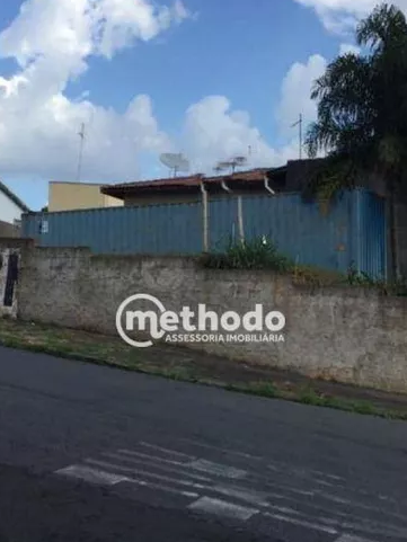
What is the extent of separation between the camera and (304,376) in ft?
60.3

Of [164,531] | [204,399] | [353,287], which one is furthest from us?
[353,287]

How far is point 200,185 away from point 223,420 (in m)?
15.7

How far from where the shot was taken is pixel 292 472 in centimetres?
844

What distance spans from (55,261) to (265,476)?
42.8ft

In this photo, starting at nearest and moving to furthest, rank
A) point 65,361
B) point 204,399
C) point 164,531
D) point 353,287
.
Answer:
point 164,531 < point 204,399 < point 65,361 < point 353,287

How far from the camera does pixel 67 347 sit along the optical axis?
16.7 meters

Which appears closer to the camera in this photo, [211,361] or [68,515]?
[68,515]

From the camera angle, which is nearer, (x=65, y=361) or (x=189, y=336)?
(x=65, y=361)

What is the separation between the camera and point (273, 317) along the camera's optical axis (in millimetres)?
18628

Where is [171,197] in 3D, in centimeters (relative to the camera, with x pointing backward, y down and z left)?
(-2661, -208, 90)

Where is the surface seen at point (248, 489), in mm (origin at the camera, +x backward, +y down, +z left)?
(-7526, 1764, -363)

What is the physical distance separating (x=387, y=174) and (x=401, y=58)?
99.6 inches

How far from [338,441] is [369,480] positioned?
2.12 metres

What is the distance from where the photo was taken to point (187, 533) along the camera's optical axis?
6.16 meters

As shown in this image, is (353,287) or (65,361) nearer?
(65,361)

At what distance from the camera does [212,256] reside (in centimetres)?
1922

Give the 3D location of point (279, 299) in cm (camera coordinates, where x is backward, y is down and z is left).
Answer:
(-1859, 56, -149)

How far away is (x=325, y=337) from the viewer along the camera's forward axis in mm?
18486

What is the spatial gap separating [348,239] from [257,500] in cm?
1391

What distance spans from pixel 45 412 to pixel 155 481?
2744mm

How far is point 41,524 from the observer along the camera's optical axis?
591 cm

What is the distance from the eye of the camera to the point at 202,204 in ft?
68.6
